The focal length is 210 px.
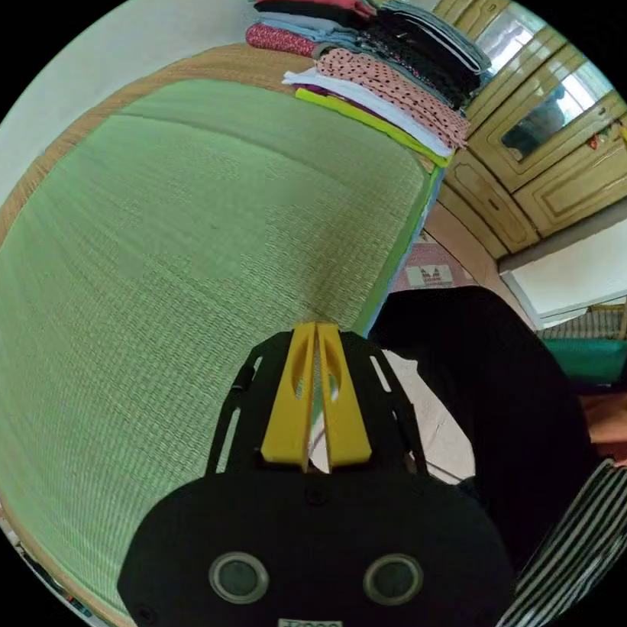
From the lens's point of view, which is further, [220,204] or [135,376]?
[220,204]

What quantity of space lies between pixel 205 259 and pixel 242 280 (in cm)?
3.9

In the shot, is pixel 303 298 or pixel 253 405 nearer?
pixel 253 405

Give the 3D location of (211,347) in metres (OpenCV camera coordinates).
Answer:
(-0.074, 0.024, 0.145)

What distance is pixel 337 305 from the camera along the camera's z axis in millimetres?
173

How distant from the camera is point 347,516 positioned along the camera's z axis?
0.122 feet

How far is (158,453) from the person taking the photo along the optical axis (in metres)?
0.12

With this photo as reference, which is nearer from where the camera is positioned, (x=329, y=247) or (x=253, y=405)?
(x=253, y=405)

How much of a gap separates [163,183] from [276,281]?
18.0 cm

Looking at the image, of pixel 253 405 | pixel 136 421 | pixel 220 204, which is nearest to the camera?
pixel 253 405

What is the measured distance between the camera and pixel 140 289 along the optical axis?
147 millimetres

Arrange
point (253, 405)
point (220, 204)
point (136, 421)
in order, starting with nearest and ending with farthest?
point (253, 405)
point (136, 421)
point (220, 204)

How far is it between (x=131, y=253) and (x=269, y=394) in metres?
0.19

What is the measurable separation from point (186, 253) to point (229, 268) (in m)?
0.04

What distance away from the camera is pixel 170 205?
0.566 ft

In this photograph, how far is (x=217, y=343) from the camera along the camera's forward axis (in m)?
0.15

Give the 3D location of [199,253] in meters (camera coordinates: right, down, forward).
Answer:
(-0.095, -0.052, 0.164)

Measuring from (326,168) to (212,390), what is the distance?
242 mm

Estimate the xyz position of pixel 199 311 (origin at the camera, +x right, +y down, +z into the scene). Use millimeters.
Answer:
(-86, -3, 150)

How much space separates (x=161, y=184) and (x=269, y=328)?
0.20m

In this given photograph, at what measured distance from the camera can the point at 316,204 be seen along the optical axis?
7.67 inches

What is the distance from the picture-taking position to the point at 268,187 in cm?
19.3

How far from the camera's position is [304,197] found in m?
0.20
